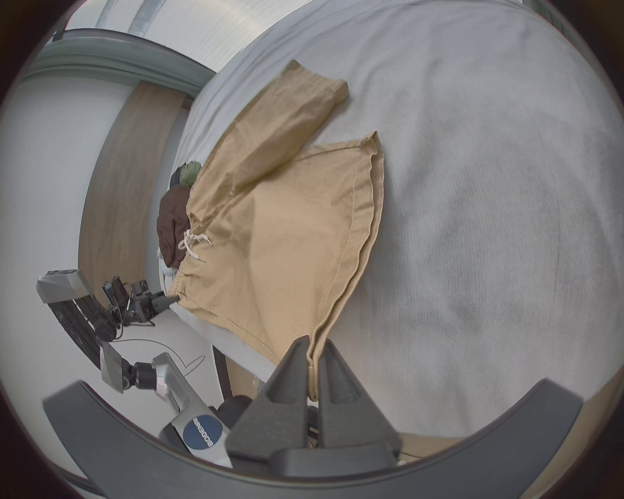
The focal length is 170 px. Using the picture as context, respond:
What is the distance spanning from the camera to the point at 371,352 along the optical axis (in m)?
0.163

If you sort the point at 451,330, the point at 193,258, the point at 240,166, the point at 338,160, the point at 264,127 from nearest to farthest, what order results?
the point at 451,330 < the point at 338,160 < the point at 240,166 < the point at 264,127 < the point at 193,258

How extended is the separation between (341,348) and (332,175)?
20.2cm

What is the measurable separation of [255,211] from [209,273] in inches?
7.25

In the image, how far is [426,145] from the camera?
0.448 ft

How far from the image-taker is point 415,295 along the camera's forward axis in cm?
14.3

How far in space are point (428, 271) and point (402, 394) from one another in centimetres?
14.3

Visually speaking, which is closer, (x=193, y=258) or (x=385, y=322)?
(x=385, y=322)

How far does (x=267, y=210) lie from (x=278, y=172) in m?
0.077

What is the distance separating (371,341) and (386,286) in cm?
6.4

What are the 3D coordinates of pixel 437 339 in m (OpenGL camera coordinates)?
(0.122, -0.087, -0.127)

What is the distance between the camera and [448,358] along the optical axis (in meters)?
0.118

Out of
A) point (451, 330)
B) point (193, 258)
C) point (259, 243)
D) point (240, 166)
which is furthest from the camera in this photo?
point (193, 258)

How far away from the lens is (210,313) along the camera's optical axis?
0.924 feet

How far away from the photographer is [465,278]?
118mm

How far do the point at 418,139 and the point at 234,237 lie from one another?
0.288m

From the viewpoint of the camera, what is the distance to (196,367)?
0.970 metres

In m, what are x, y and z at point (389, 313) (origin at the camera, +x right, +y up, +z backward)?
(0.080, -0.065, -0.156)

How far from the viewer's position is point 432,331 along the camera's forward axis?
13.1 centimetres

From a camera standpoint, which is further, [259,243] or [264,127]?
[264,127]

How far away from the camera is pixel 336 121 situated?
0.648ft

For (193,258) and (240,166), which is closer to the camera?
(240,166)

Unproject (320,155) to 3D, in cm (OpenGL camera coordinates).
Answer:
(1.2, 12.2, -20.2)
